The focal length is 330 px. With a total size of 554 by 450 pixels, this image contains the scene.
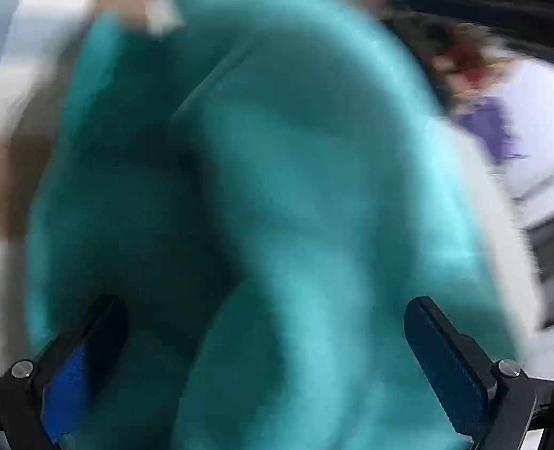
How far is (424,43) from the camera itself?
107.8 cm

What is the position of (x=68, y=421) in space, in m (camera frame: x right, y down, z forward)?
(-0.056, 0.056, 0.064)

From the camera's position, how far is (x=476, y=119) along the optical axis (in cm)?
102.8

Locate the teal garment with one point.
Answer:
(265, 163)

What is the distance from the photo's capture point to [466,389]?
7.2 cm

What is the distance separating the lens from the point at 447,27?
0.994 meters

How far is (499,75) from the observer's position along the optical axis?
0.980 m

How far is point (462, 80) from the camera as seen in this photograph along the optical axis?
3.365 ft

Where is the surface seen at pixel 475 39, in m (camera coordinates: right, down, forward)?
(0.766, -0.686, 0.923)

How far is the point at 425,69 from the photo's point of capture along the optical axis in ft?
3.632

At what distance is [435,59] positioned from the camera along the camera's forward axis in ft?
3.519
